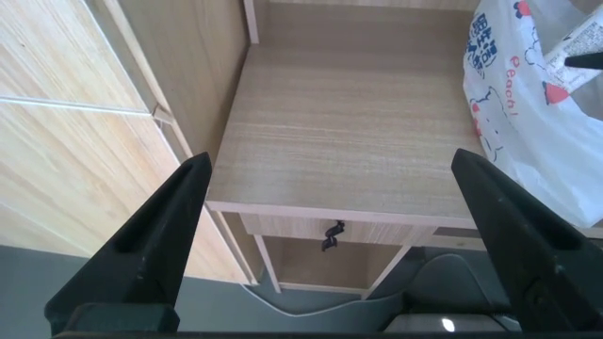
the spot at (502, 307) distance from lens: 37.1 inches
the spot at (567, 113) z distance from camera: 11.9 inches
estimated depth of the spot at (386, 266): 25.8 inches
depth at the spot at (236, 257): 27.8 inches
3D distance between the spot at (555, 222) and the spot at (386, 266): 23.9 inches
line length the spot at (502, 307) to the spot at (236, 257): 32.3 inches
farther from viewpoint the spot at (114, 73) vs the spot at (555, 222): The spot at (114, 73)
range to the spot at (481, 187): 4.2 inches
